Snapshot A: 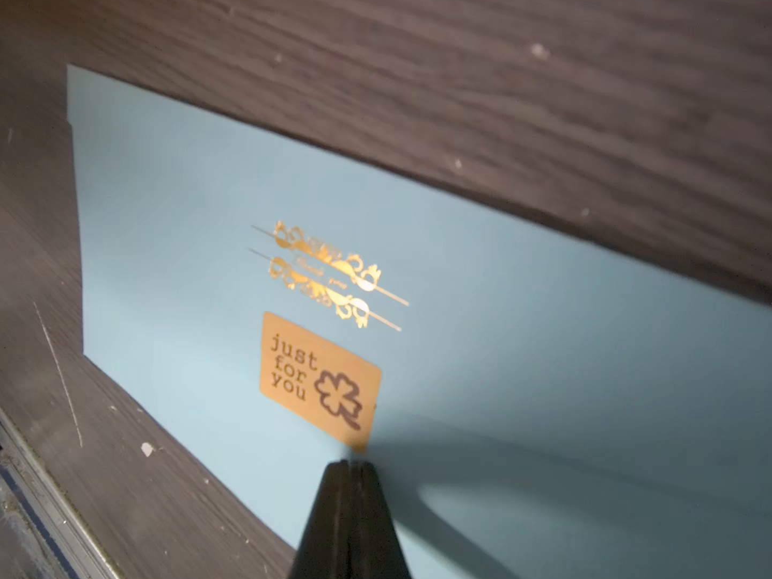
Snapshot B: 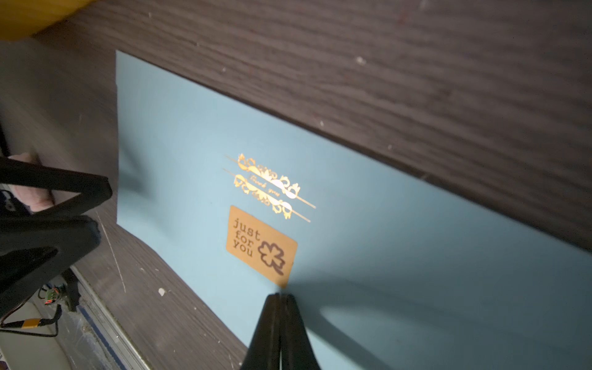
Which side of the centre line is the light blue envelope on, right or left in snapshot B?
right
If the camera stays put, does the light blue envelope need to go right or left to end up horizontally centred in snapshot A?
left
